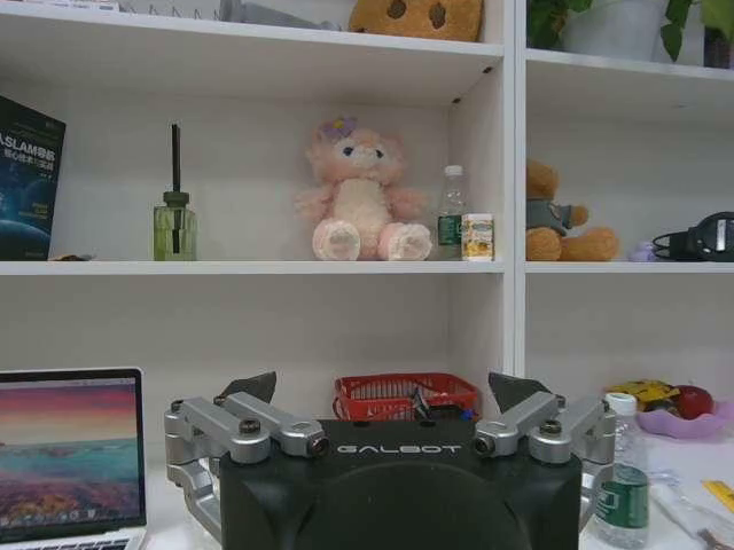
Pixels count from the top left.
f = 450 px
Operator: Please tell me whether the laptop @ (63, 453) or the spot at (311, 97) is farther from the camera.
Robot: The spot at (311, 97).
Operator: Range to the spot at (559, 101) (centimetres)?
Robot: 89.9 centimetres.
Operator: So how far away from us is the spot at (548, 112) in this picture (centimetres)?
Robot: 95.9 centimetres.
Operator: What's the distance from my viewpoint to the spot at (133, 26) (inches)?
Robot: 24.2 inches.
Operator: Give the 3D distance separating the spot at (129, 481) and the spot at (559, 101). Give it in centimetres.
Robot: 97.9 centimetres.
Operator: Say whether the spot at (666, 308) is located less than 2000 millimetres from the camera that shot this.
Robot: Yes.
